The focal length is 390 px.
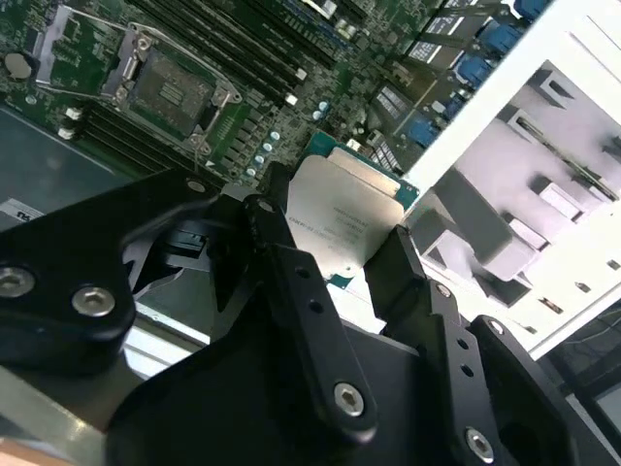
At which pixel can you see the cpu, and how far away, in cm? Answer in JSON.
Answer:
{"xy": [344, 217], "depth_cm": 14.0}

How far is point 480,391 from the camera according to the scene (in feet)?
0.259

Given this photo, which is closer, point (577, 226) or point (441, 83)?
point (441, 83)

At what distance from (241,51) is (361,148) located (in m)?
0.127

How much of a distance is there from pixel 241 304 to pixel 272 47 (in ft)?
0.900

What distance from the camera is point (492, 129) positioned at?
1.168 feet

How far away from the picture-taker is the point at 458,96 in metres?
0.220

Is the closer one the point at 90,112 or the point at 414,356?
the point at 414,356

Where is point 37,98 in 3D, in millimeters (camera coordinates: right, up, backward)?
(-237, 115, -331)

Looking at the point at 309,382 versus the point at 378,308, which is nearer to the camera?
the point at 309,382

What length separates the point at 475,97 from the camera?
18.5 cm

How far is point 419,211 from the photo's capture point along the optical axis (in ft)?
1.305

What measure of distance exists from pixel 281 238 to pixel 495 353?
0.066 meters

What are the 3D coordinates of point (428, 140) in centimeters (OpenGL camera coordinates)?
(6.8, 5.2, -22.0)

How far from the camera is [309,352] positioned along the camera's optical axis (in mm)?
66

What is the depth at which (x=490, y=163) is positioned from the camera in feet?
1.217

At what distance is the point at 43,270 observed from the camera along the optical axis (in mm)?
62

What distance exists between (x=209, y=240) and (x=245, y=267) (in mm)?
14
